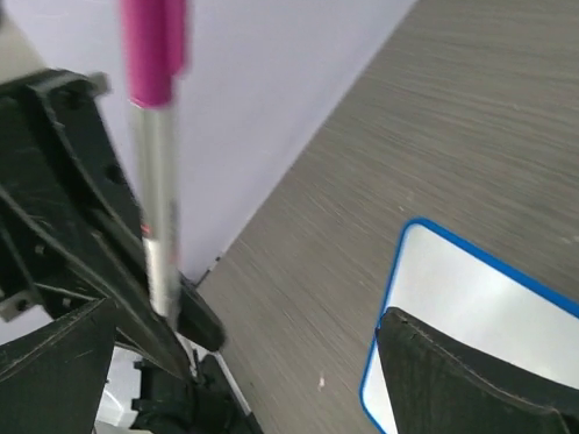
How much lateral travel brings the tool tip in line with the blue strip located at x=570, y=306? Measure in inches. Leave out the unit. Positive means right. 7.2
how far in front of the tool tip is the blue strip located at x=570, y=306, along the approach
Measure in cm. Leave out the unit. 6.2
